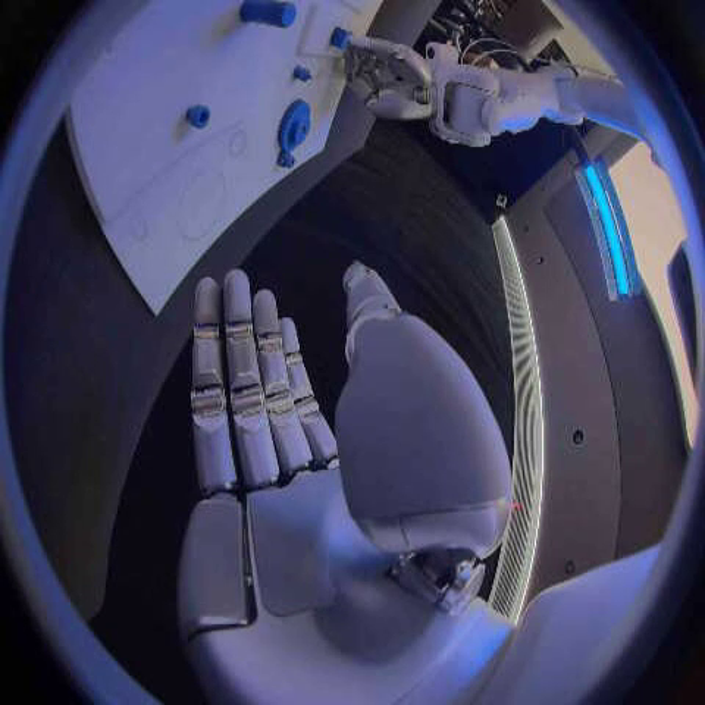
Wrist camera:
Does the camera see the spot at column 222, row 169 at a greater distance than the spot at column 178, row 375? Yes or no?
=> no
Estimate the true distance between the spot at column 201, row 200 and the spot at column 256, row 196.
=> 11.0 centimetres
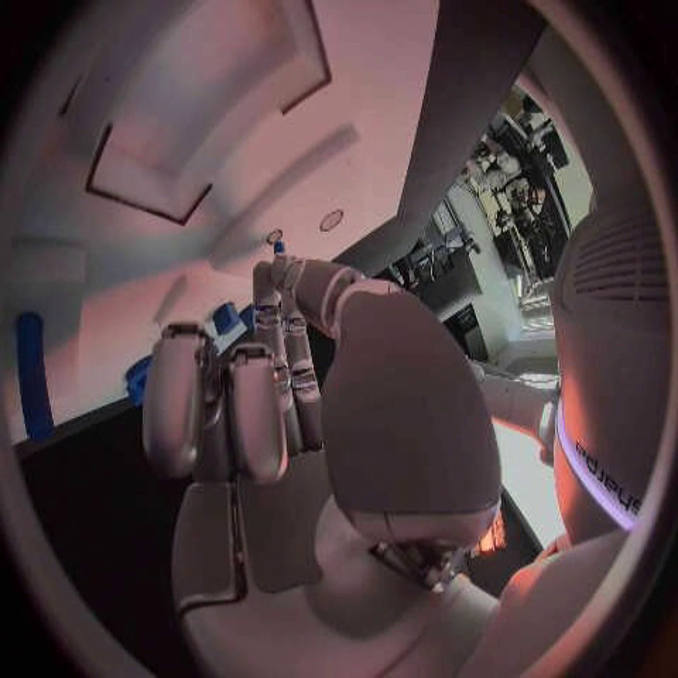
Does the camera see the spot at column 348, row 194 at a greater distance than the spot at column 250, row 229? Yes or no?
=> yes
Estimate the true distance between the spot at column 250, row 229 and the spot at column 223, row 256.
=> 2.5 centimetres
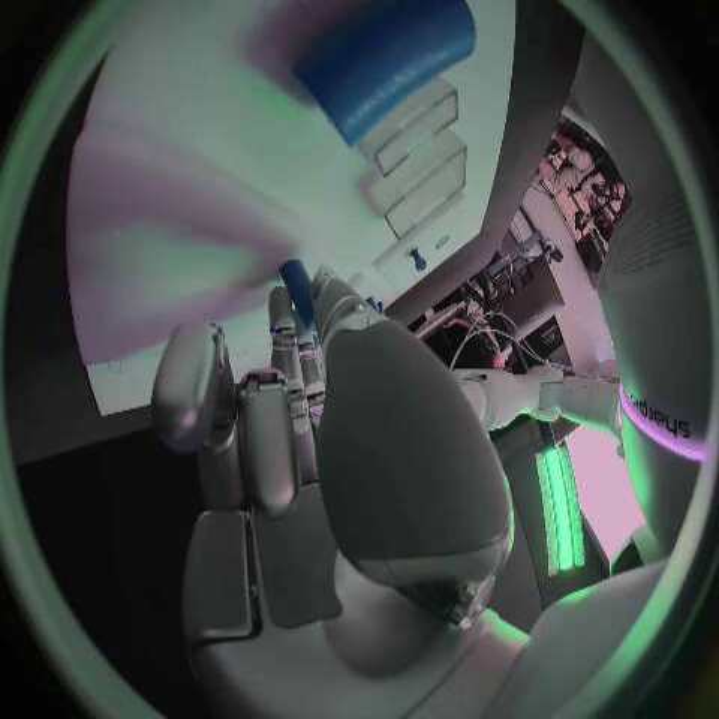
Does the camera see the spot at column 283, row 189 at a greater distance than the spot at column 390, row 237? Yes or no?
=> no
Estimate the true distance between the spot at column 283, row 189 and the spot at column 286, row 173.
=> 0.8 centimetres
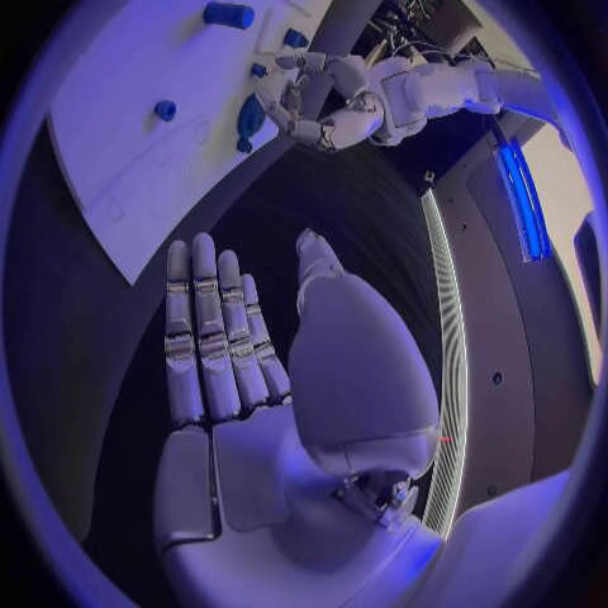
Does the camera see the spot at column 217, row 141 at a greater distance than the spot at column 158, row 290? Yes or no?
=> no
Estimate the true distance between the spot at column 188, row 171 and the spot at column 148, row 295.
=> 16.3 centimetres
